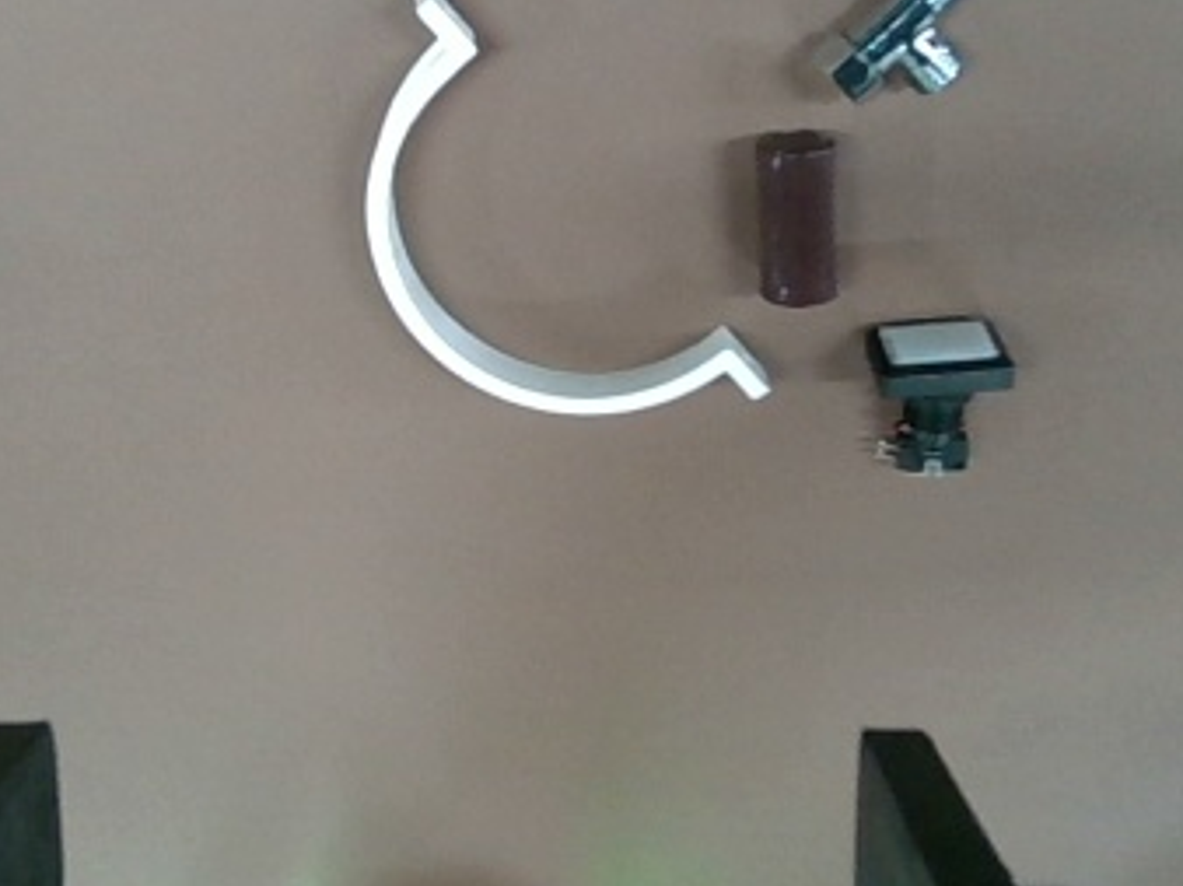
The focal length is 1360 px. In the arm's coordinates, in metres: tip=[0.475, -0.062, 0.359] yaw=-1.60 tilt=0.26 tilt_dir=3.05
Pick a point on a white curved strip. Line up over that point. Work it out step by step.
White curved strip: pixel (526, 383)
Spot straight below the gripper: (527, 118)
Gap right in the picture ≈ -0.002 m
Gap up in the picture ≈ -0.103 m
Picture right, in the arm's axes = (cos(yaw), sin(yaw)) = (cos(-1.60), sin(-1.60)) = (-0.029, -1.000)
Picture up, in the arm's axes = (-sin(yaw), cos(yaw)) = (1.000, -0.029)
Move = gap right * picture right + gap up * picture up = -0.002 * (-0.029, -1.000) + (-0.103) * (1.000, -0.029) = (-0.103, 0.005) m
Target = tip + move = (0.475, -0.062) + (-0.103, 0.005) = (0.372, -0.057) m
Distance to move = sqrt((-0.103)^2 + 0.005^2) = 0.103 m
Already lined up (within 0.02 m)? 0.103 >= 0.02, so no
